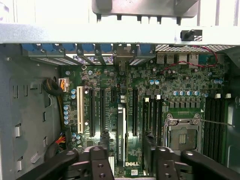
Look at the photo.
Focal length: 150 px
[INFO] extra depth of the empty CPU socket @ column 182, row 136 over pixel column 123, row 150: 7 centimeters.
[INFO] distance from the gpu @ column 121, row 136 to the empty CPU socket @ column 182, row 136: 14 centimeters.
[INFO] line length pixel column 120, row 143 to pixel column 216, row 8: 32 centimeters.
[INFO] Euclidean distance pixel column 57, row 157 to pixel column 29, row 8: 30 centimeters.
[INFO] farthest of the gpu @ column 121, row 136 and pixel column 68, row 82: Pixel column 68, row 82.
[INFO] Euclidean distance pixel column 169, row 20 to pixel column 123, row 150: 26 centimeters.
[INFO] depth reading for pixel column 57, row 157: 9 centimeters.
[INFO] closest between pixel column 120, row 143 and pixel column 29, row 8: Pixel column 120, row 143.
